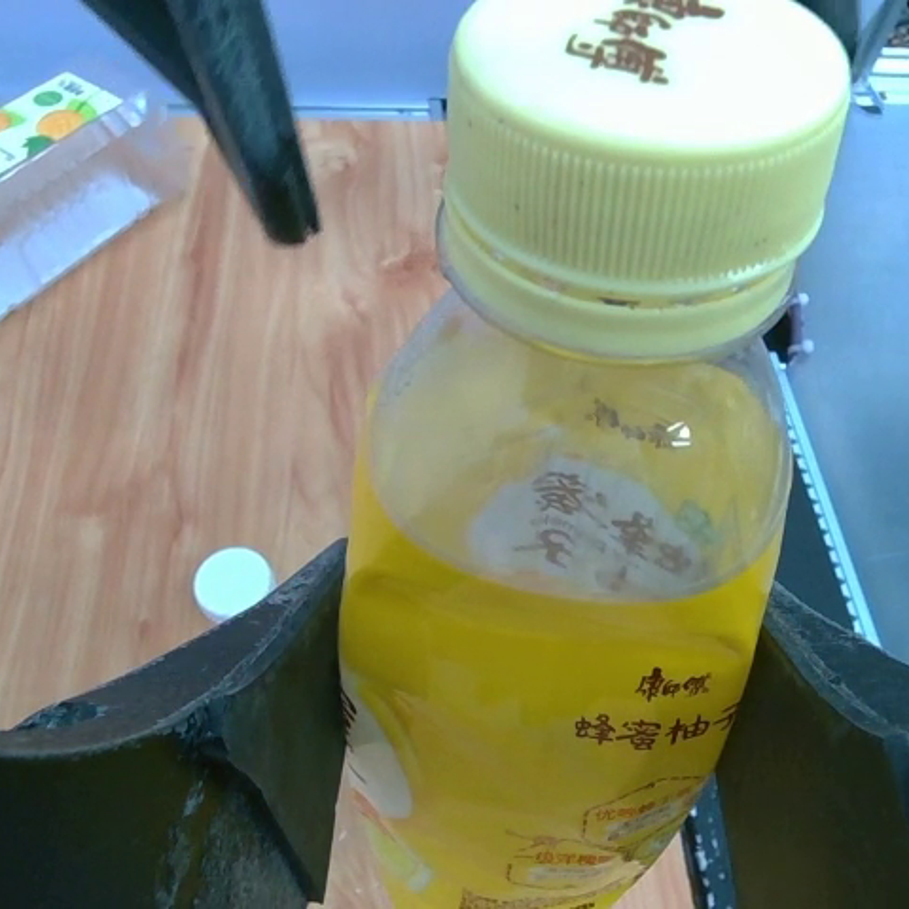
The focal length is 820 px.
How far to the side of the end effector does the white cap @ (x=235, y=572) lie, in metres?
left by 0.159 metres
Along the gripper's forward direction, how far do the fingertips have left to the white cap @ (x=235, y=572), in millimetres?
142 millimetres
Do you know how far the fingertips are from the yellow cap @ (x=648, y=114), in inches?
4.0 inches
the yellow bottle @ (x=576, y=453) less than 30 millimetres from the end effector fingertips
no
